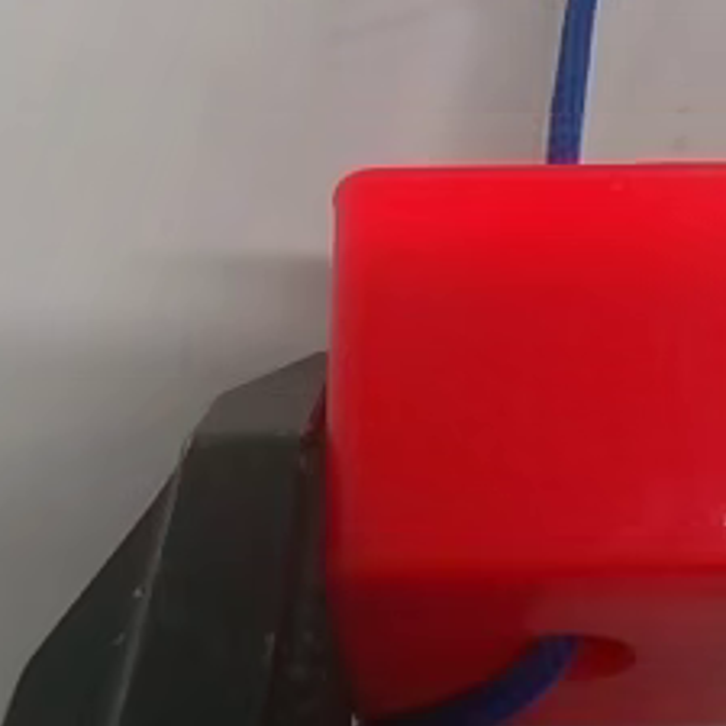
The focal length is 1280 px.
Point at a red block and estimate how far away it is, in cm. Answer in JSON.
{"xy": [566, 433], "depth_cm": 7.5}
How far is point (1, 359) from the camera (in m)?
0.11
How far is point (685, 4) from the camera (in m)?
0.12
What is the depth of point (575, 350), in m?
0.08
